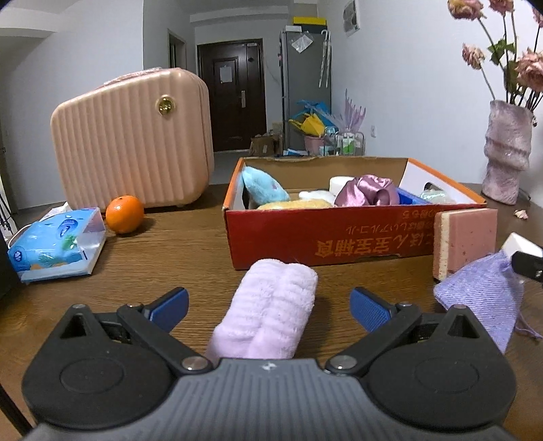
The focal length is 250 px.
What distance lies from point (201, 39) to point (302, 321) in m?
4.912

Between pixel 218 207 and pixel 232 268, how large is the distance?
0.174 meters

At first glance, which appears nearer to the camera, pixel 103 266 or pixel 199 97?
pixel 103 266

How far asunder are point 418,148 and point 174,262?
1.291 m

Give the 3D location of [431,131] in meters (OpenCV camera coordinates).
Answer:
(0.772, -0.459, 0.977)

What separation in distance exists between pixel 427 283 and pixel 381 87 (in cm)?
164.4

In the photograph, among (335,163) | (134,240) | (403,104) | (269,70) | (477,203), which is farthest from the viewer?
(269,70)

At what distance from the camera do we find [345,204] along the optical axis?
0.251 m

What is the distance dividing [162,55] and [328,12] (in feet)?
6.636

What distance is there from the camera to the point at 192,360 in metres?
0.061

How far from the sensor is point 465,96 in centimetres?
67.8

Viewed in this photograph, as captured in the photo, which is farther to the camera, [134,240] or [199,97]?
[199,97]

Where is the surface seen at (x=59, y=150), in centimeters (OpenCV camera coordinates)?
(-38.4, -13.9, 32.8)

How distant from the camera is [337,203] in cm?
26.4

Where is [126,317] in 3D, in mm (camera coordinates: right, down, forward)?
(-54, 34, 79)

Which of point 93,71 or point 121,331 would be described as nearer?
point 121,331

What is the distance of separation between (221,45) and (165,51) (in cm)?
161.9

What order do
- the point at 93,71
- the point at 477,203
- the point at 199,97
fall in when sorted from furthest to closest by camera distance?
the point at 93,71 > the point at 199,97 > the point at 477,203

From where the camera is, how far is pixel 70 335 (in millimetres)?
66

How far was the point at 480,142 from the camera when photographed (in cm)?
65.9

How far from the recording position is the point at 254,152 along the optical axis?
13.134ft

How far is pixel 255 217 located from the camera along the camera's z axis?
232mm

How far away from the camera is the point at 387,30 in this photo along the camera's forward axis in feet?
3.608
